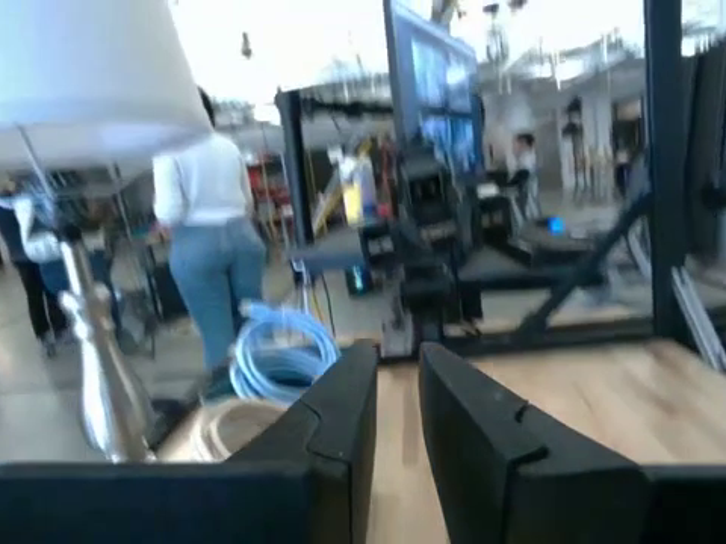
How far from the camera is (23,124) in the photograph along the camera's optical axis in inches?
9.63

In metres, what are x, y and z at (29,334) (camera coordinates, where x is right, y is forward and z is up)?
(-3.308, 4.741, -0.623)

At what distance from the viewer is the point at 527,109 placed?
7.489 ft

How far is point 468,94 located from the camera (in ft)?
3.41

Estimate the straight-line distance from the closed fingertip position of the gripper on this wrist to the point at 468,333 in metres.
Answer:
0.59

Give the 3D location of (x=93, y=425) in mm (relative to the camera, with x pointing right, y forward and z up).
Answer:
(-223, 397, -127)

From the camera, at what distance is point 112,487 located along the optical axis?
3.5 cm

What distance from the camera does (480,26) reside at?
2.23m

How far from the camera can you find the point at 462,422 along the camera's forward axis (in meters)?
0.07

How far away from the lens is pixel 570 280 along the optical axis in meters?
0.60

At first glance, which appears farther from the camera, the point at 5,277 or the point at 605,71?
the point at 5,277

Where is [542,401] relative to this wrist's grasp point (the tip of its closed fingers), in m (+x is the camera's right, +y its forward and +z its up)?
(0.185, 0.418, -0.119)

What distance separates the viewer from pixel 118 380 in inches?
16.32

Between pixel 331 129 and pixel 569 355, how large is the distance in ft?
2.02

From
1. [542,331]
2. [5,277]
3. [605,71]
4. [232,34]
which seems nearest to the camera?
[542,331]

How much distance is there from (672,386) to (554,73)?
6.762ft

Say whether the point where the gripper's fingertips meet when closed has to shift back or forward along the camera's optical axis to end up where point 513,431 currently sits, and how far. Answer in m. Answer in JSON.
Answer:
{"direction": "back", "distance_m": 0.043}

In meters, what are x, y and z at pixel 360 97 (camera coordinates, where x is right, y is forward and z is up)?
(-0.004, 0.919, 0.327)

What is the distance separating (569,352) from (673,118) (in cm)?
29.2

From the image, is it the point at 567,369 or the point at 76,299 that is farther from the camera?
the point at 567,369

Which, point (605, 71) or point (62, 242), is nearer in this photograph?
point (62, 242)

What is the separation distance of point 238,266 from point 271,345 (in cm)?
122.5

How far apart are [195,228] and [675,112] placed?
146.8 centimetres

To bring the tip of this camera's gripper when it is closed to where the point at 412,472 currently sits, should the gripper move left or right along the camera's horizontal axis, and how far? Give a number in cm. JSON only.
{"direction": "right", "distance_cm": 3.9}

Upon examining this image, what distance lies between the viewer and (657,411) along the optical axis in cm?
47.3

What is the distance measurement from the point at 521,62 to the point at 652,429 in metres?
2.15

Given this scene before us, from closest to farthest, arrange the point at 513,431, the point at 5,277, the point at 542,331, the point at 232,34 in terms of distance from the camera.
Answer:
the point at 513,431, the point at 542,331, the point at 232,34, the point at 5,277
